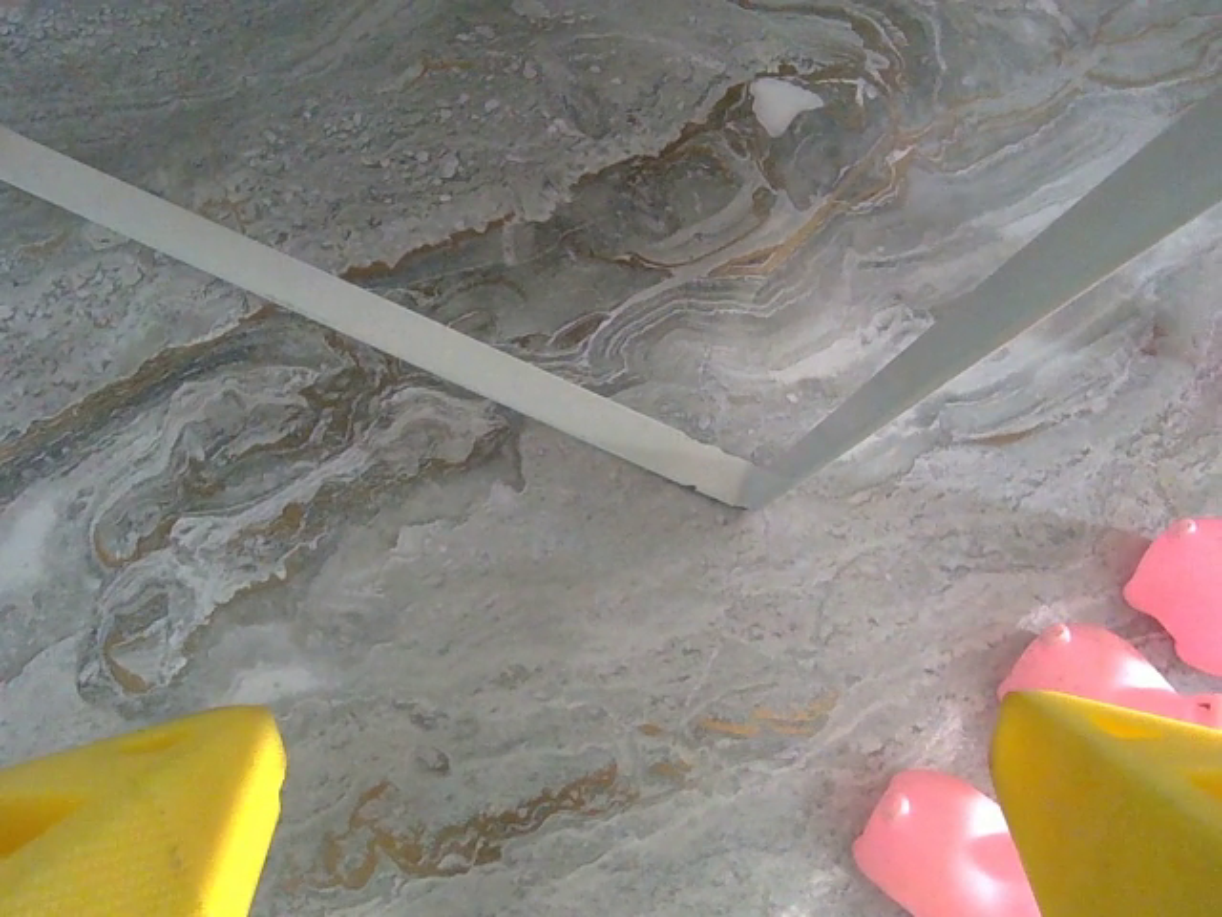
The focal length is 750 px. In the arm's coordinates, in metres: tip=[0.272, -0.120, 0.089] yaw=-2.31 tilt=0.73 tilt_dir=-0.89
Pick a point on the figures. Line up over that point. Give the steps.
Figures: pixel (940, 845)
Spot straight below the gripper: (587, 709)
Error right in the picture: about 0.068 m
Error up in the picture: about -0.026 m
Picture right, in the arm's axes = (cos(yaw), sin(yaw)) = (cos(-2.31), sin(-2.31)) = (-0.674, -0.739)
Picture up, in the arm's axes = (-sin(yaw), cos(yaw)) = (0.739, -0.674)
Move = error right * picture right + error up * picture up = 0.068 * (-0.674, -0.739) + (-0.026) * (0.739, -0.674) = (-0.065, -0.033) m
Goal = tip + move = (0.272, -0.120) + (-0.065, -0.033) = (0.207, -0.153) m
Length of the move = sqrt((-0.065)^2 + (-0.033)^2) = 0.073 m
Lined up already (within 0.02 m)? 0.073 >= 0.02, so no
